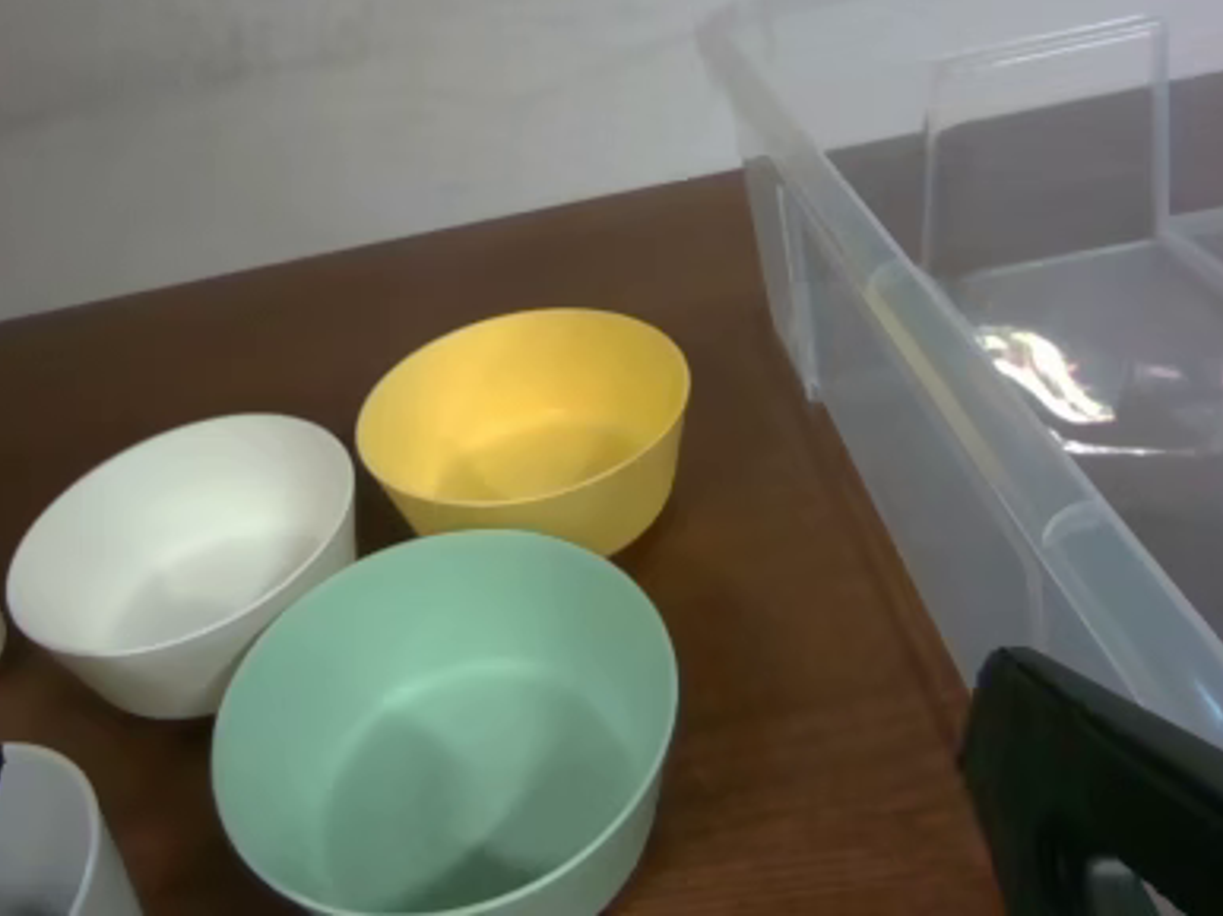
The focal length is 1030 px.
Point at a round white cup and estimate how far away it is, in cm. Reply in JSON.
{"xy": [185, 540], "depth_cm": 39.2}
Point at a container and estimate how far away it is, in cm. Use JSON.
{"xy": [1123, 137], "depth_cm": 43.3}
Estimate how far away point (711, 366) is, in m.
0.44
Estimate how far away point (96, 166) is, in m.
0.62
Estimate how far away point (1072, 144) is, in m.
0.43
